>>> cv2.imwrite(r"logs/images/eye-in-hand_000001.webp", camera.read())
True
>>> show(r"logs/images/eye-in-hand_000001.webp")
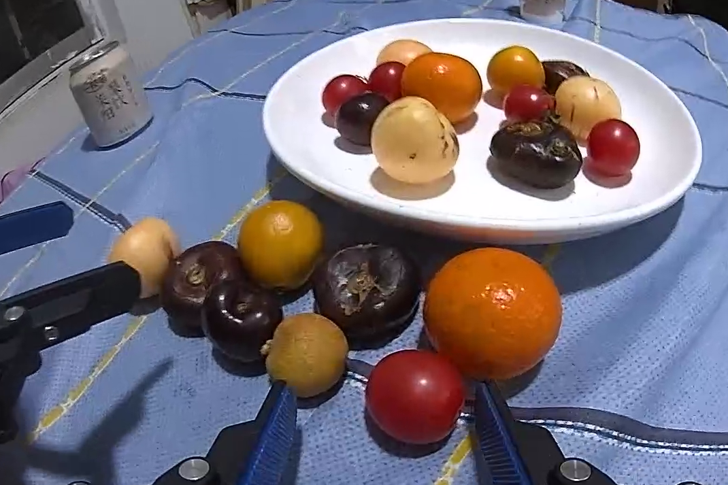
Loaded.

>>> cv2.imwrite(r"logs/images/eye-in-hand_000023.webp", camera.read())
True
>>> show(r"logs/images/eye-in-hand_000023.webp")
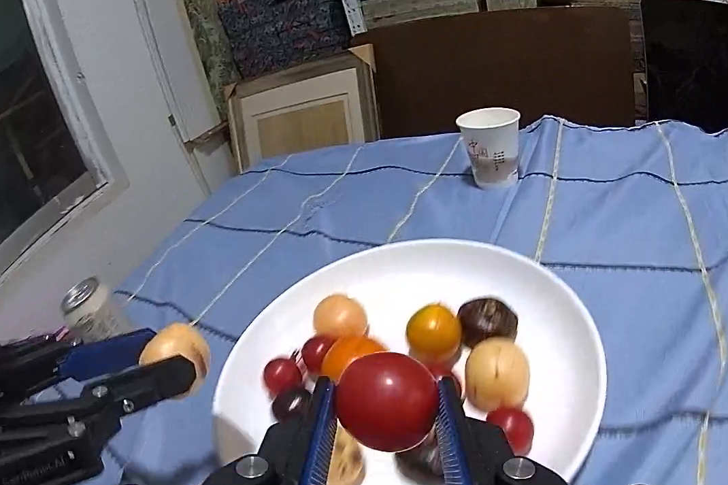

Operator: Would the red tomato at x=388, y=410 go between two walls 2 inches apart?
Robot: yes
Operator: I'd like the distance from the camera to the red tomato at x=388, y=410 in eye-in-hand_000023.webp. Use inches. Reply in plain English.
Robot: I'd estimate 4.3 inches.
